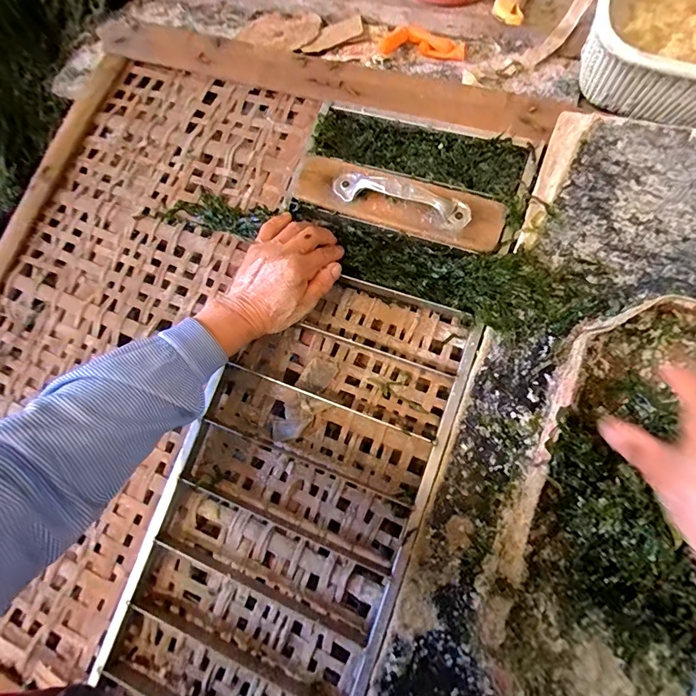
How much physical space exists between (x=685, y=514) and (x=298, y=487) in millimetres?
310

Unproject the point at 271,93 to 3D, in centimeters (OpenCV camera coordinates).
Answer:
(-9.9, -32.7, 51.8)

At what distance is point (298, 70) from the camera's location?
51.5 cm

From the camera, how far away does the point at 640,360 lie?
0.337 metres

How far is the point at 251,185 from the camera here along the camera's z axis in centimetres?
48.6

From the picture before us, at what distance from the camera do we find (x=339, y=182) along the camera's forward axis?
429 mm

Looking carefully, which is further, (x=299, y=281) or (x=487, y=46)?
(x=487, y=46)

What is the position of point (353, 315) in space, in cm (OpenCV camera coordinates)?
(0.6, -3.5, 43.6)

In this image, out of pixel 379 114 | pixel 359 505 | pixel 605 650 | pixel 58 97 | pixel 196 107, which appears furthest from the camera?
pixel 58 97

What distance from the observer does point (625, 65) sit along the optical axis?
0.398 m

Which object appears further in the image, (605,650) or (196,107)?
(196,107)

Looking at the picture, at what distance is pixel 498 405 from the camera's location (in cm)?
36.0

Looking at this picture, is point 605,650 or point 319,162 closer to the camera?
point 605,650

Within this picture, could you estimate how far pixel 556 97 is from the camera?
490 mm

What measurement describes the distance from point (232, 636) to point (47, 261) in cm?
48.5

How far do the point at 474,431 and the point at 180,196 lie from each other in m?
0.432

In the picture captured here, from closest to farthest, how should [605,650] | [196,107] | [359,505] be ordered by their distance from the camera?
[605,650] < [359,505] < [196,107]

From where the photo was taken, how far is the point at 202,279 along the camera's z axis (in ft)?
1.533

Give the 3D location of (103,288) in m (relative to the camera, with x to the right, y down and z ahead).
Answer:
(-0.294, -0.071, 0.484)

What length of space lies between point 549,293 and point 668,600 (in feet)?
0.802

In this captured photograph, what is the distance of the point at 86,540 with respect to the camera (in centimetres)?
42.8

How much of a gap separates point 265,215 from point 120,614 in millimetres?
427

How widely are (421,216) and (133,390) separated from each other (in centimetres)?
31.1
